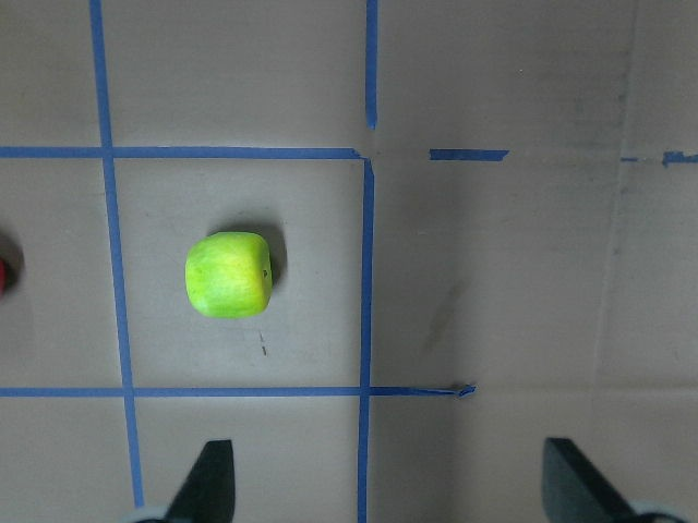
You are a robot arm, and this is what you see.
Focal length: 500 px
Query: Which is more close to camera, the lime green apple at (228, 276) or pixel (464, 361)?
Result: the lime green apple at (228, 276)
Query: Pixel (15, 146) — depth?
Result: about 45.5 centimeters
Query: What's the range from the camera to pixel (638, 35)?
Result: about 44.9 centimeters
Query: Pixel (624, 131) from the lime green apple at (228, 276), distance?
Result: about 38.2 centimeters
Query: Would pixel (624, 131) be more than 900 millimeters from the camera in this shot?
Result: no
